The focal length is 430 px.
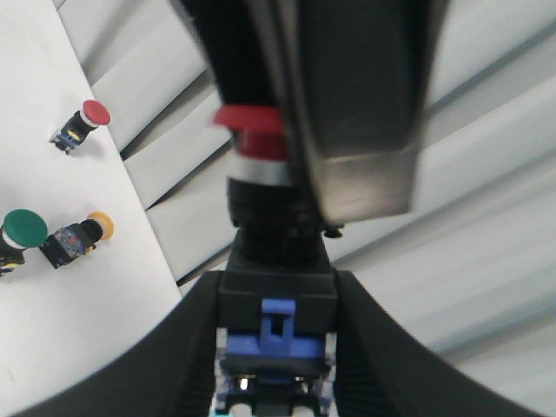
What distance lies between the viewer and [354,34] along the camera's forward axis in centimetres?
8.1

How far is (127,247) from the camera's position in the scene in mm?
591

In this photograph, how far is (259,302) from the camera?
0.095 meters

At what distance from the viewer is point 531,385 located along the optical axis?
0.405m

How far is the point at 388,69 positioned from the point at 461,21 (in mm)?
412

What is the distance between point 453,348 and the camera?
483 mm

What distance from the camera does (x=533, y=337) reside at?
44.1 centimetres

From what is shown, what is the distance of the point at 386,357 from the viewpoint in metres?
0.080

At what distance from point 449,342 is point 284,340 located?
17.45 inches

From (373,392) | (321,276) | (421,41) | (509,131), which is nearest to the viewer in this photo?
(373,392)

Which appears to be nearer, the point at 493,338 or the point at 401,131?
the point at 401,131

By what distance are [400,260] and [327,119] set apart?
1.384 ft

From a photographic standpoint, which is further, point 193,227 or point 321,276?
point 193,227

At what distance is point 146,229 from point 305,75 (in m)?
0.597

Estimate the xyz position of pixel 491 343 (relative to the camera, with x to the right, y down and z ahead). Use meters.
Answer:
(0.233, 0.157, 0.466)

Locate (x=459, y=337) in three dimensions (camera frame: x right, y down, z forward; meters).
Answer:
(0.202, 0.152, 0.473)

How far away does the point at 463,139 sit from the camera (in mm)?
433

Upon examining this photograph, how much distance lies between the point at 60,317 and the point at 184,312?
426 mm

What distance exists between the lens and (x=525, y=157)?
44.3 centimetres

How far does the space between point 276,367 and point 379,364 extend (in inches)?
1.30

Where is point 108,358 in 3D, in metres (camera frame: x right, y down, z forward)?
(-0.186, 0.178, 0.481)

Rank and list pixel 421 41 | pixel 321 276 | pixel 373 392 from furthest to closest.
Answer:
pixel 321 276 > pixel 421 41 > pixel 373 392
